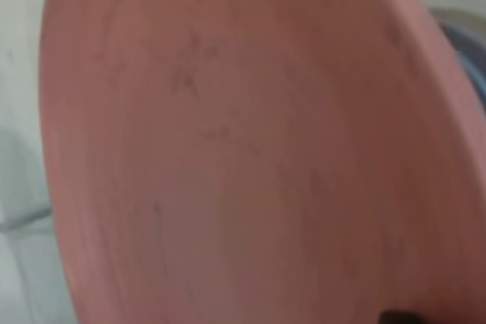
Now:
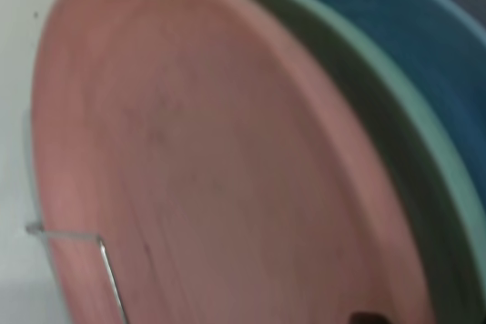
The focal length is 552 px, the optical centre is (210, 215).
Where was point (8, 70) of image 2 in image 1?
out of view
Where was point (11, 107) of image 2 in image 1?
out of view
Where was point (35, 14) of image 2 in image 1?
[10, 51]
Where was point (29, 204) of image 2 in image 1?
[0, 208]
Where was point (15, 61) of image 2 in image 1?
out of view
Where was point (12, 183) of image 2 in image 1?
out of view
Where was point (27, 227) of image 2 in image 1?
out of view
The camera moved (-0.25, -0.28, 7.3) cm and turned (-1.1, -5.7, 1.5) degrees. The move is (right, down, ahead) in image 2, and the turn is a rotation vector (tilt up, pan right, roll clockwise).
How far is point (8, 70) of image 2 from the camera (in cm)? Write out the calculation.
Match in image 1: out of view, so can't triangulate
Depth by eye ~ 29.0 cm
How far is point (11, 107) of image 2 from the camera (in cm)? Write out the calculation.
Match in image 1: out of view, so can't triangulate
Depth by eye ~ 28.9 cm
